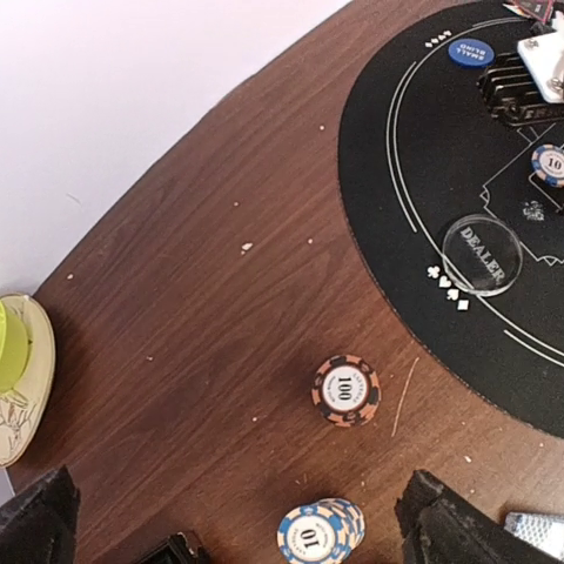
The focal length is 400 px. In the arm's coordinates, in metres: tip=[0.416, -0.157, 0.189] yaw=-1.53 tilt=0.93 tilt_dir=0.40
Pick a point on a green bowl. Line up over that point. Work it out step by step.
Green bowl: at (5, 343)
Going straight down, the gripper lands at: (347, 472)
Error right in the picture ≈ -0.301 m
Error up in the picture ≈ 0.103 m
Picture right, in the arm's axes = (cos(yaw), sin(yaw)) = (cos(-1.53), sin(-1.53)) = (0.041, -0.999)
Picture up, in the arm's axes = (-sin(yaw), cos(yaw)) = (0.999, 0.041)
Move = error right × picture right + error up × picture up = -0.301 × (0.041, -0.999) + 0.103 × (0.999, 0.041) = (0.091, 0.305) m
Goal = tip + move = (0.416, -0.157) + (0.091, 0.305) = (0.507, 0.148) m
Length of the move = √(0.091² + 0.305²) = 0.318 m
Lined up before the move (within 0.02 m)? 0.318 ≥ 0.02, so no
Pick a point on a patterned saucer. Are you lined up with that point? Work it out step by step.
Patterned saucer: at (0, 423)
Going straight down, the gripper lands at: (347, 472)
Error right in the picture ≈ -0.367 m
Error up in the picture ≈ 0.028 m
Picture right, in the arm's axes = (cos(yaw), sin(yaw)) = (cos(-1.53), sin(-1.53)) = (0.041, -0.999)
Picture up, in the arm's axes = (-sin(yaw), cos(yaw)) = (0.999, 0.041)
Move = error right × picture right + error up × picture up = -0.367 × (0.041, -0.999) + 0.028 × (0.999, 0.041) = (0.013, 0.368) m
Goal = tip + move = (0.416, -0.157) + (0.013, 0.368) = (0.429, 0.211) m
Length of the move = √(0.013² + 0.368²) = 0.368 m
Lined up (within 0.02 m)? 0.368 ≥ 0.02, so no
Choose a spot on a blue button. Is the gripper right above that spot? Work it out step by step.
Blue button: at (472, 53)
Going straight down, the gripper lands at: (347, 472)
Error right in the picture ≈ 0.187 m
Error up in the picture ≈ 0.357 m
Picture right, in the arm's axes = (cos(yaw), sin(yaw)) = (cos(-1.53), sin(-1.53)) = (0.041, -0.999)
Picture up, in the arm's axes = (-sin(yaw), cos(yaw)) = (0.999, 0.041)
Move = error right × picture right + error up × picture up = 0.187 × (0.041, -0.999) + 0.357 × (0.999, 0.041) = (0.364, -0.172) m
Goal = tip + move = (0.416, -0.157) + (0.364, -0.172) = (0.780, -0.329) m
Length of the move = √(0.364² + (-0.172)²) = 0.403 m
Lined up (within 0.02 m)? 0.403 ≥ 0.02, so no
